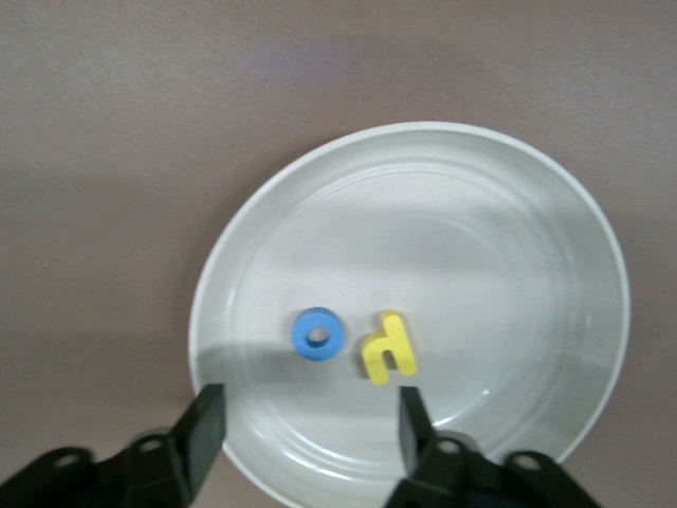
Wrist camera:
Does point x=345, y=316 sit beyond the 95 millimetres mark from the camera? yes
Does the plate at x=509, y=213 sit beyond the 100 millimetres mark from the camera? yes
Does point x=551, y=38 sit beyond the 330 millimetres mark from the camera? no
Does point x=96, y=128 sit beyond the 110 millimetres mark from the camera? yes
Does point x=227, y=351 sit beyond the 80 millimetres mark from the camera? yes
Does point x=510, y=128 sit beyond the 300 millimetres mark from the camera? no
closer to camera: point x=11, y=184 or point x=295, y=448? point x=11, y=184
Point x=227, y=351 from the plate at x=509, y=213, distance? 145 millimetres
